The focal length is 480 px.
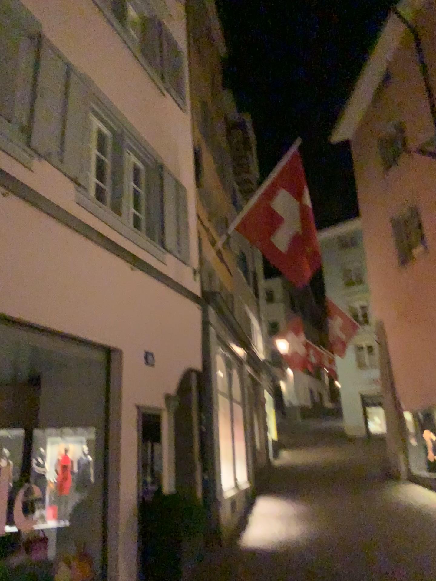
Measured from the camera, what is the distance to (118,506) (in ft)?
14.7

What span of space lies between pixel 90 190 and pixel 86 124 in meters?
0.68

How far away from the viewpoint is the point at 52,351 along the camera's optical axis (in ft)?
14.0

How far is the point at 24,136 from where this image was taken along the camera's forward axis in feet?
13.3

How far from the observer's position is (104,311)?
475 centimetres

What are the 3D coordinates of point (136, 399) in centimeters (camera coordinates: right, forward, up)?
(-82, 493, -118)

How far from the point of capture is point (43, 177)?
4.18m

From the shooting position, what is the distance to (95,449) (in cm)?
470

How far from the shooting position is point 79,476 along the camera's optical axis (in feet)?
14.8

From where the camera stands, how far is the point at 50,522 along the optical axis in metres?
3.95

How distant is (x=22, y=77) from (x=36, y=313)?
2.05 metres

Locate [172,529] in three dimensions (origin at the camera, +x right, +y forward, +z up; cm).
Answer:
(-42, 454, -230)

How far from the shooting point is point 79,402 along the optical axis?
464 cm

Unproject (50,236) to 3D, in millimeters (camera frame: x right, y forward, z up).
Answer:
(-1437, 4156, 416)
